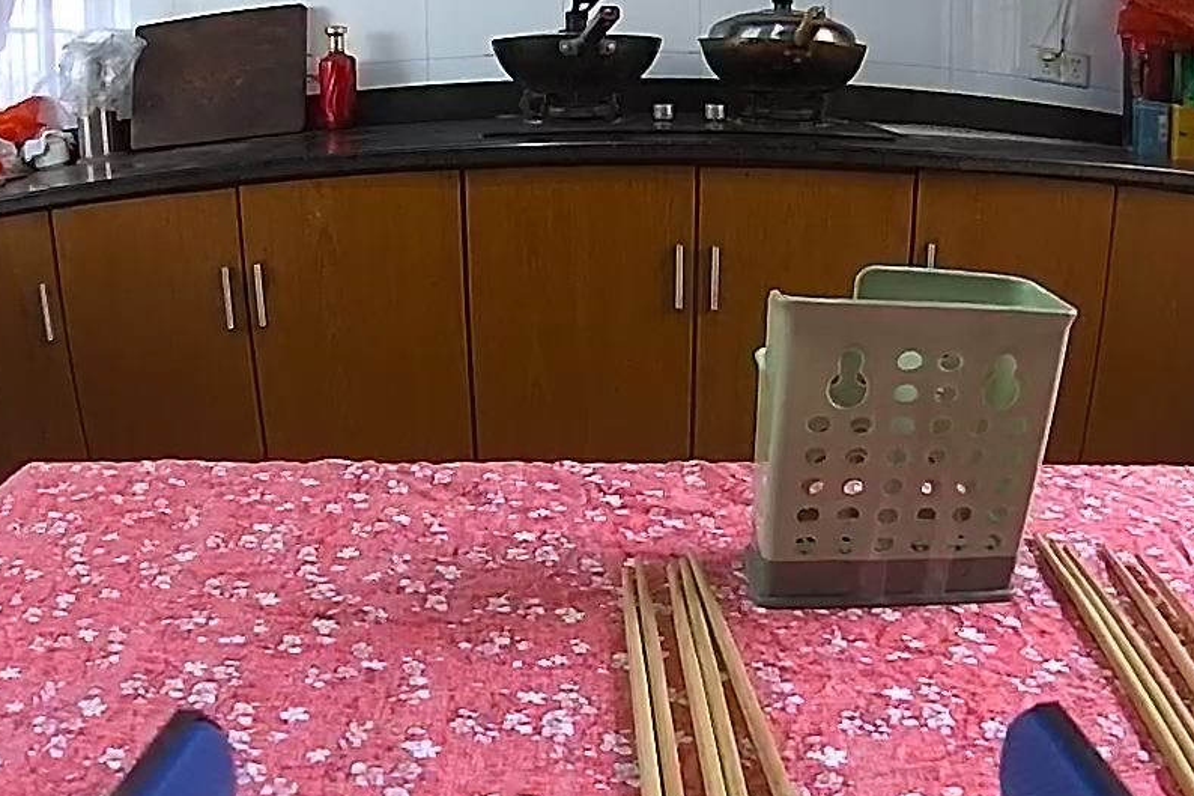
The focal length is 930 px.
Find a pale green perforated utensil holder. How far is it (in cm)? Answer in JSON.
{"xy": [907, 453], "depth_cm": 38.5}
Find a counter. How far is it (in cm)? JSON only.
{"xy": [358, 656], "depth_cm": 37.1}
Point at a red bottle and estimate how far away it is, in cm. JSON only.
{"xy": [336, 77], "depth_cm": 176.7}
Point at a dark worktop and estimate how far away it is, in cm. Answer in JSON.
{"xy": [403, 145], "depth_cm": 147.2}
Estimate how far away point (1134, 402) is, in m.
1.66
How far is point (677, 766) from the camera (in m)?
0.31
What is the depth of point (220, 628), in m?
0.39
